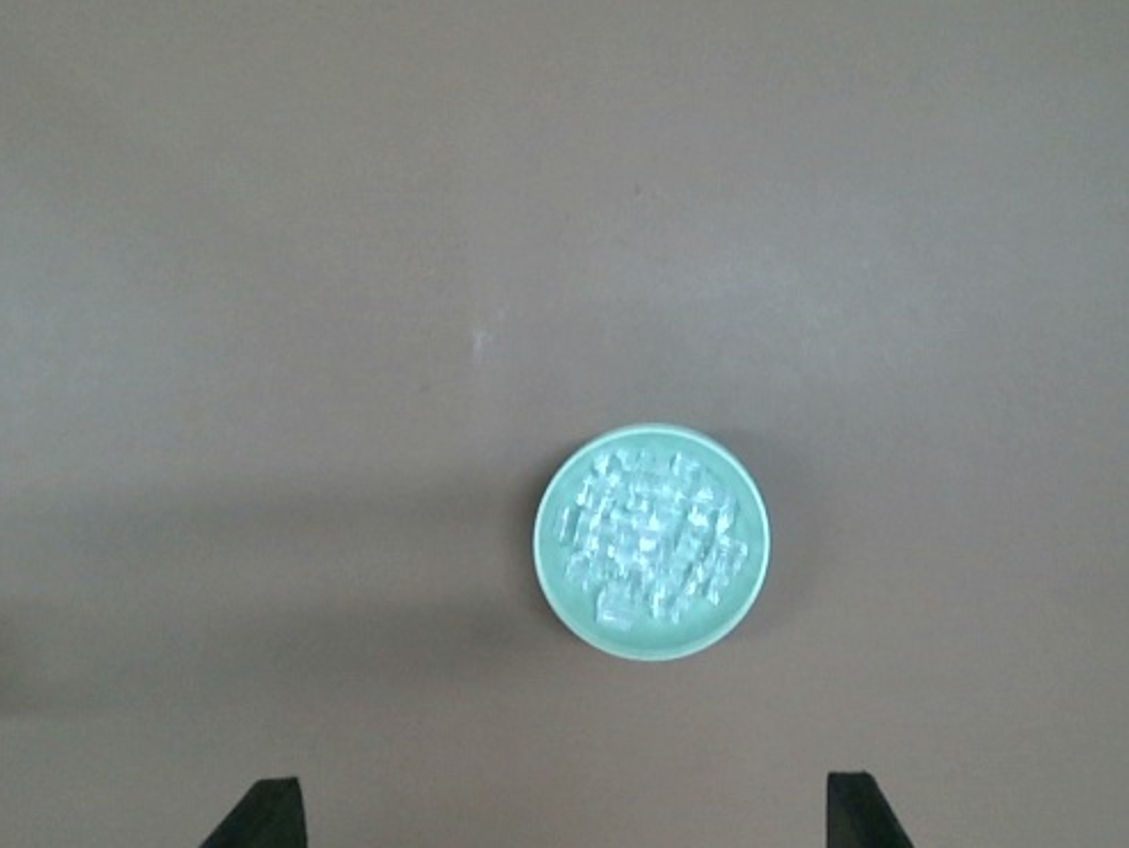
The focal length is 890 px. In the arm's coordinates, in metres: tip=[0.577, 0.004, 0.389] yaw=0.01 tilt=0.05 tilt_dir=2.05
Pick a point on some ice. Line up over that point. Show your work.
Ice: pixel (647, 531)
Where the gripper would land: (613, 522)
Error right in the image ≈ 0.021 m
Error up in the image ≈ -0.005 m
Image right, in the arm's axes = (cos(yaw), sin(yaw)) = (cos(0.01), sin(0.01)) = (1.000, 0.010)
Image up, in the arm's axes = (-sin(yaw), cos(yaw)) = (-0.010, 1.000)
Move = error right × image right + error up × image up = 0.021 × (1.000, 0.010) + (-0.005) × (-0.010, 1.000) = (0.021, -0.005) m
Target = tip + move = (0.577, 0.004) + (0.021, -0.005) = (0.598, -0.001) m
Distance to move = √(0.021² + (-0.005)²) = 0.022 m
Lined up before moving (within 0.02 m)? 0.022 ≥ 0.02, so no
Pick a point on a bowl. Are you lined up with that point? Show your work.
Bowl: pixel (556, 577)
Where the gripper would land: (613, 522)
Error right in the image ≈ -0.033 m
Error up in the image ≈ -0.030 m
Image right, in the arm's axes = (cos(yaw), sin(yaw)) = (cos(0.01), sin(0.01)) = (1.000, 0.010)
Image up, in the arm's axes = (-sin(yaw), cos(yaw)) = (-0.010, 1.000)
Move = error right × image right + error up × image up = -0.033 × (1.000, 0.010) + (-0.030) × (-0.010, 1.000) = (-0.033, -0.030) m
Target = tip + move = (0.577, 0.004) + (-0.033, -0.030) = (0.544, -0.026) m
Distance to move = √((-0.033)² + (-0.030)²) = 0.045 m
Lined up (within 0.02 m)? 0.045 ≥ 0.02, so no
